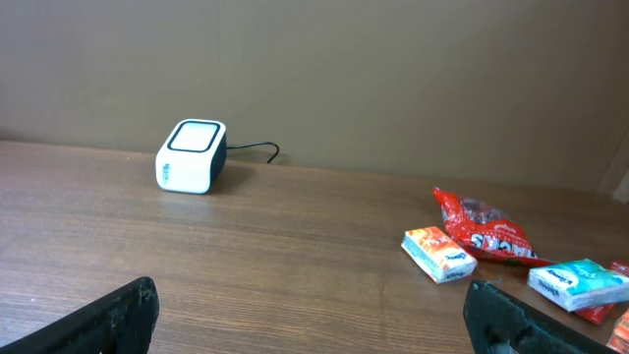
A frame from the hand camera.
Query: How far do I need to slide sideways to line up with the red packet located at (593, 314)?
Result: right: 0.293m
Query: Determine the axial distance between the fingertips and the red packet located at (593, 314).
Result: ~0.171m
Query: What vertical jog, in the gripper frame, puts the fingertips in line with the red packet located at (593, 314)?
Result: down: 0.197m
